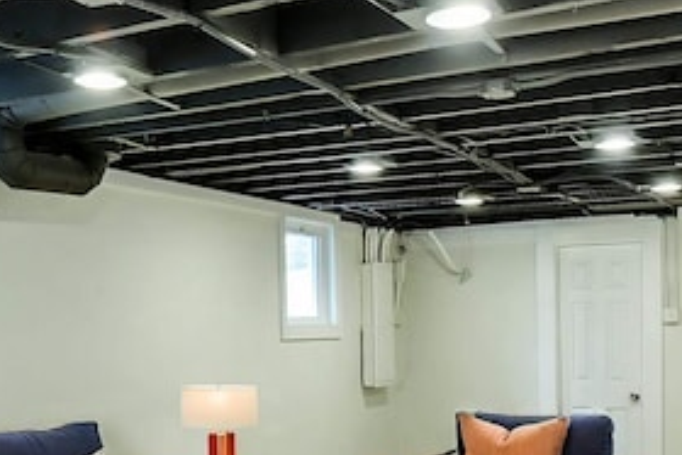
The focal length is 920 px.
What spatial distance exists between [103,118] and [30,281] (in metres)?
0.93

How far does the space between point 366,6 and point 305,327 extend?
390 cm

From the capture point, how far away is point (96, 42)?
116 inches

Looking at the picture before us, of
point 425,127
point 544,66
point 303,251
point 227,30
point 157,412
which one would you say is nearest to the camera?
point 227,30

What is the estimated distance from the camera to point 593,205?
6.74m

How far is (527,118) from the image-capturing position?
3914 millimetres

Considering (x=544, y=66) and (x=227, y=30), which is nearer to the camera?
(x=227, y=30)

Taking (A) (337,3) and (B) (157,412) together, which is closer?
(A) (337,3)

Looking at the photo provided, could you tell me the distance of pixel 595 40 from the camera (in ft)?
9.59

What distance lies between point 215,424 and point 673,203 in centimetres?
394

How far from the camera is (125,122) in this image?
3.85 meters

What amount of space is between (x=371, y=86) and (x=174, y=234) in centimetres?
223

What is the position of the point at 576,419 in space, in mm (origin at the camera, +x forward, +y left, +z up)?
(4354, -1102, -913)

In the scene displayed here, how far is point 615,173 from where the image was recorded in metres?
5.46

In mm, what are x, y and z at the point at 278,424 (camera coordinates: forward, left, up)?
(6060, 419, -1331)

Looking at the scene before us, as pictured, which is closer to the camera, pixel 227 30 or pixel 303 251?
pixel 227 30

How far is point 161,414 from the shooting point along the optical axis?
499 cm

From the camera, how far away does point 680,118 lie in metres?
3.95

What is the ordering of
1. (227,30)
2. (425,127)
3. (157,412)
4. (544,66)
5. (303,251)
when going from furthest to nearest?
1. (303,251)
2. (157,412)
3. (425,127)
4. (544,66)
5. (227,30)

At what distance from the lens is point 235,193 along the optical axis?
579 centimetres

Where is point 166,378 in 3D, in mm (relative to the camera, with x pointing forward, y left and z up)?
(5059, 986, -853)

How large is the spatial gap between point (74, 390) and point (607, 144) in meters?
2.80

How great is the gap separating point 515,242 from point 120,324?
3875mm
